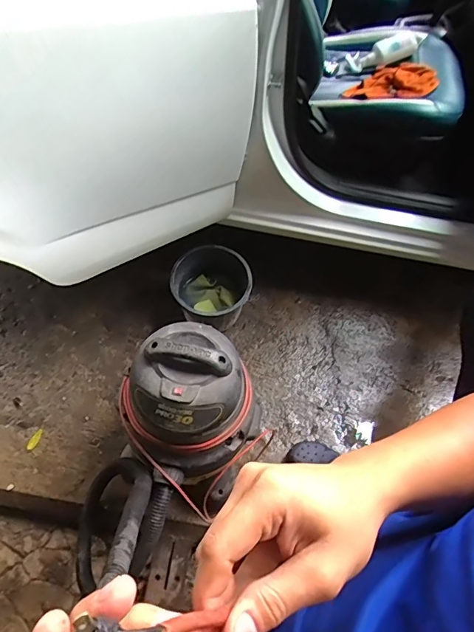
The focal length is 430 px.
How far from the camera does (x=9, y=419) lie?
143.2cm

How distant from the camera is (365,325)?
1.737 meters

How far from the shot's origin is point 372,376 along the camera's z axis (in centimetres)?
162.1

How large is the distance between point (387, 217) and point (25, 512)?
5.182 feet

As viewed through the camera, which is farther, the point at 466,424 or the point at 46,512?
the point at 46,512

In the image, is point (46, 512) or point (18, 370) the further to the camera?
point (18, 370)

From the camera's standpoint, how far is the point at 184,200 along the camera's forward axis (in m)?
1.299

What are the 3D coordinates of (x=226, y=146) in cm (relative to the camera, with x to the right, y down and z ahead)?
(-3.0, -46.8, 117.9)

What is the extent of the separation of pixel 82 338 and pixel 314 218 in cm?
95.4

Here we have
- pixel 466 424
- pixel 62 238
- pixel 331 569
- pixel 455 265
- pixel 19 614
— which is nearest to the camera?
pixel 331 569

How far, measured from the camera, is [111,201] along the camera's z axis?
115.7cm

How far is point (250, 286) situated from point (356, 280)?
477 millimetres

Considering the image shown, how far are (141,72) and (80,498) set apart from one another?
46.95 inches

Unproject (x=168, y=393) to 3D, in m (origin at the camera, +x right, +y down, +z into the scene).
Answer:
(-0.146, 0.166, 0.911)

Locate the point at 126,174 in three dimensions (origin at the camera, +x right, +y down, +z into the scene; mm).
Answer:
(-295, -377, 1140)

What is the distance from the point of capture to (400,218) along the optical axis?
5.191 ft

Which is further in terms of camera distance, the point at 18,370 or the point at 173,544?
the point at 18,370

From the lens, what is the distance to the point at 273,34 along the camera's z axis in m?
0.940

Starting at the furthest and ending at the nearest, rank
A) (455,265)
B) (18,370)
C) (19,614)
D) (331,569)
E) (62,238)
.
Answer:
(455,265) > (18,370) > (19,614) > (62,238) > (331,569)

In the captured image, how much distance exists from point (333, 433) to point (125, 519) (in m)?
0.861

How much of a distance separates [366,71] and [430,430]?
1391mm

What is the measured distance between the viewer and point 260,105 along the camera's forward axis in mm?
1082

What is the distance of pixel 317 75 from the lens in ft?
3.691
